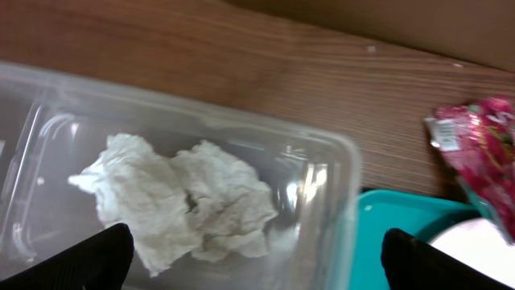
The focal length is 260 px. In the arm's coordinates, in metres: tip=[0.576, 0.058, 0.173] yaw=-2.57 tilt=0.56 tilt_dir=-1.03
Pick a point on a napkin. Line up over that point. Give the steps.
Napkin: at (181, 197)
Going straight down, the gripper lands at: (254, 197)
Gap right in the image: about -0.062 m
Gap up in the image: about 0.001 m
Image right, in the arm's axes = (cos(yaw), sin(yaw)) = (cos(-2.57), sin(-2.57)) = (-0.841, -0.541)
Image up, in the arm's axes = (-sin(yaw), cos(yaw)) = (0.541, -0.841)
Move = gap right * image right + gap up * image up = -0.062 * (-0.841, -0.541) + 0.001 * (0.541, -0.841) = (0.053, 0.033) m
Goal = tip + move = (0.576, 0.058) + (0.053, 0.033) = (0.629, 0.091) m
Distance to move = sqrt(0.053^2 + 0.033^2) = 0.062 m
Lined up to begin with (within 0.02 m)? 0.062 >= 0.02, so no
